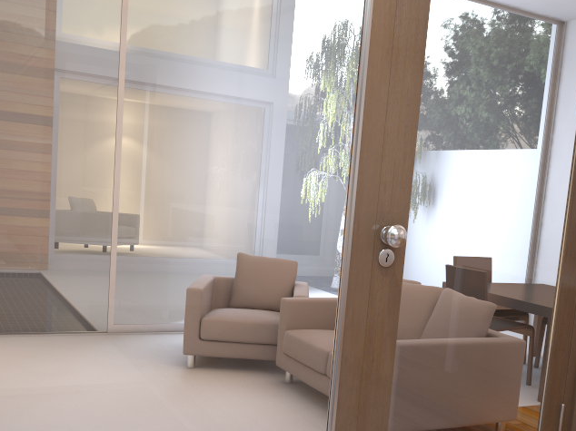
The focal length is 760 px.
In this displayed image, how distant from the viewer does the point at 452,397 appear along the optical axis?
266 centimetres

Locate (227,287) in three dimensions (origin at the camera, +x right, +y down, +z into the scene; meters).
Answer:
(-0.17, 0.21, 2.32)

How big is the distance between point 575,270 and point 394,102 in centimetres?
102

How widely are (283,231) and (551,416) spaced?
137cm

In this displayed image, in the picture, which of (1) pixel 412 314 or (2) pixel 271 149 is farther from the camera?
(1) pixel 412 314

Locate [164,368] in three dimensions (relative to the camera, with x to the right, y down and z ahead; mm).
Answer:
(-340, 443, 2266)

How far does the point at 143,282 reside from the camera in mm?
2231

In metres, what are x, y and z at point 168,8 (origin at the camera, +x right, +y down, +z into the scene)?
(-0.31, -0.54, 2.22)

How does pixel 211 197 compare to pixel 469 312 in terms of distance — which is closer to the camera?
pixel 211 197

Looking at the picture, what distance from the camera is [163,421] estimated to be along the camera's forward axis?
7.46 feet

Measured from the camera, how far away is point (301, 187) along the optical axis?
7.85 ft

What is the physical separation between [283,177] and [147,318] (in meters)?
0.56

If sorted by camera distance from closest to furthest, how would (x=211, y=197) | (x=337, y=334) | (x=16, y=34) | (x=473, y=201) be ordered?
(x=16, y=34) → (x=211, y=197) → (x=337, y=334) → (x=473, y=201)

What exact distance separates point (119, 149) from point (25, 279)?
1.34 feet

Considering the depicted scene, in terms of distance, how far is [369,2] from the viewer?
95.8 inches

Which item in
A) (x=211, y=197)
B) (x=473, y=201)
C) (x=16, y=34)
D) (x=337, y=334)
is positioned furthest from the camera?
(x=473, y=201)

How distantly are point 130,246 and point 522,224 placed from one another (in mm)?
1376

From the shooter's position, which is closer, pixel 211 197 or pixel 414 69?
pixel 211 197

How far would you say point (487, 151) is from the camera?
2.65 m

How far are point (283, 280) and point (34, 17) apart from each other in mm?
942

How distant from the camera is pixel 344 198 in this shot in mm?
2448

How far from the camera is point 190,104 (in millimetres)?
2255

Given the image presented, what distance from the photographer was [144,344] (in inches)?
88.3
